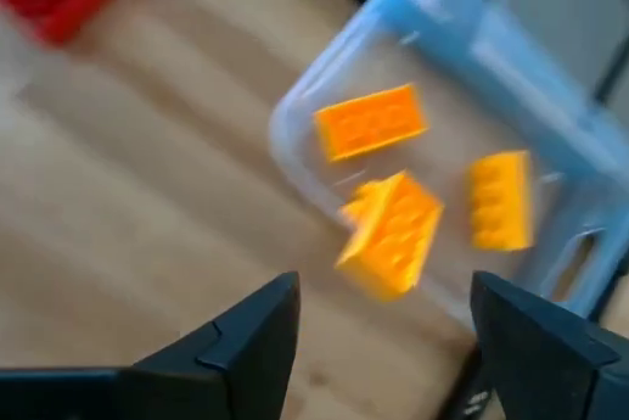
(1) So how far is the yellow block at column 500, row 171 from the red block at column 55, row 17? (in centimetres) Answer in JSON.
Solution: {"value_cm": 28.5}
(2) What's the distance from my viewpoint to the red block at column 55, row 17? (in centimetres) Answer in JSON.
Solution: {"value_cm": 22.0}
(3) What width must the gripper clear to close on the orange block at column 374, row 121? (in centimetres) Answer in JSON.
Solution: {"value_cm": 3.3}
(4) How long is the yellow block at column 500, row 171 physically? (in centimetres) Answer in JSON.
Solution: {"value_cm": 6.6}
(5) Measure the width of the yellow block at column 500, row 171 from the image. (in centimetres) Answer in JSON.
Solution: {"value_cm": 3.9}
